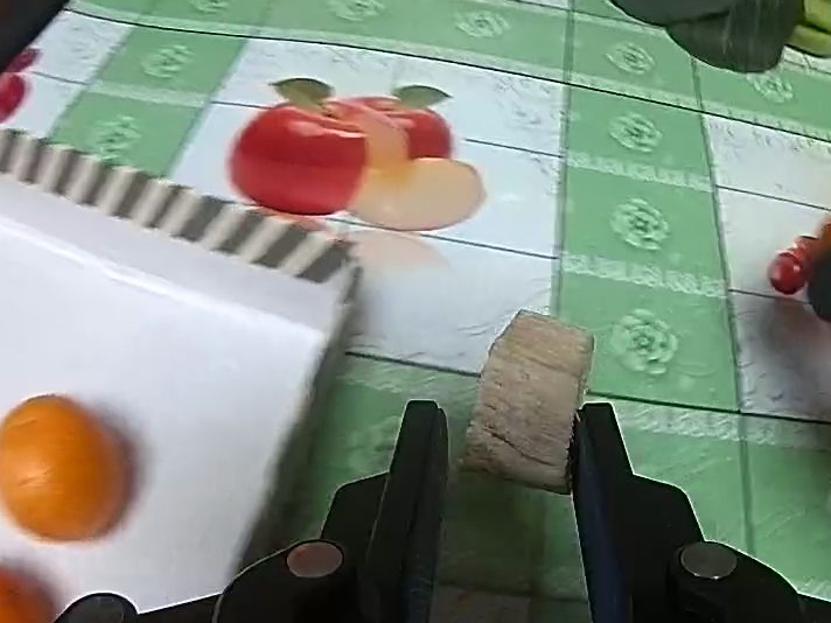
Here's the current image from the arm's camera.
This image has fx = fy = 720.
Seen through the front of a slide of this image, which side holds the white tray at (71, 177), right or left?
left

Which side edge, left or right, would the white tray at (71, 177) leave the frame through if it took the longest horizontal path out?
right

